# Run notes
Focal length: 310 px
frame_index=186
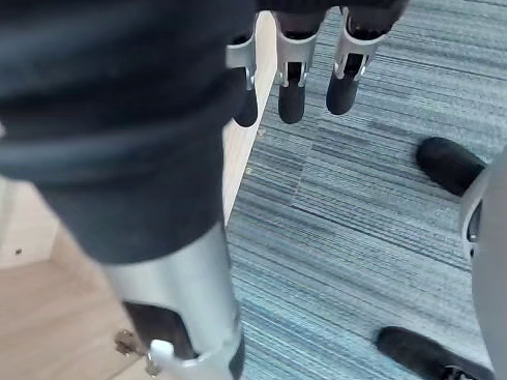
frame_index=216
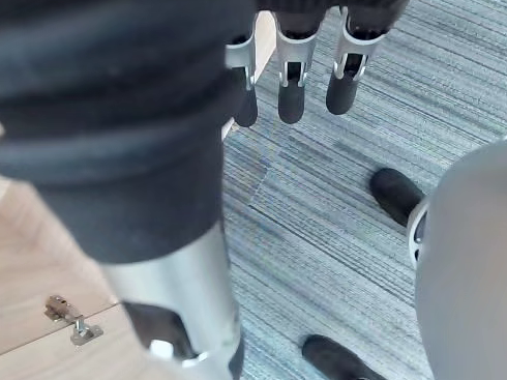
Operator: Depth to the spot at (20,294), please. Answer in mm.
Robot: 489
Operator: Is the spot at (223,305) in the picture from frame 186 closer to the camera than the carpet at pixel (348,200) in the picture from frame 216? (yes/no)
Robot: yes
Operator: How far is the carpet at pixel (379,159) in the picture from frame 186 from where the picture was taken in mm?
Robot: 558
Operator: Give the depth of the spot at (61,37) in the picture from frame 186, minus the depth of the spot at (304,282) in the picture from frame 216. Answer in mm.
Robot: -553
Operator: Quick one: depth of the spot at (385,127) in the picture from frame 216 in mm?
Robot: 571
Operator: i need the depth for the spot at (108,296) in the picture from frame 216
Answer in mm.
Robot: 611
